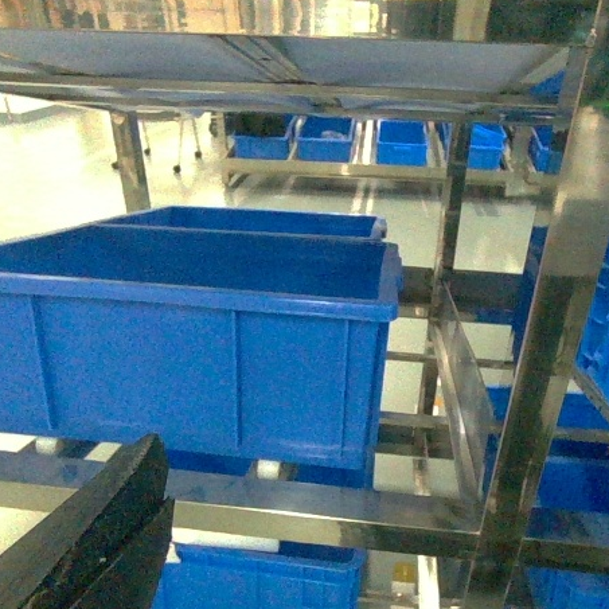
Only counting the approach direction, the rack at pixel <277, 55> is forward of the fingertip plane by 37.0 centimetres.
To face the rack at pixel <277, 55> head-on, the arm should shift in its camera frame up.
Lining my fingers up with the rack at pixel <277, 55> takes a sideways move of 5.8 centimetres to the left.
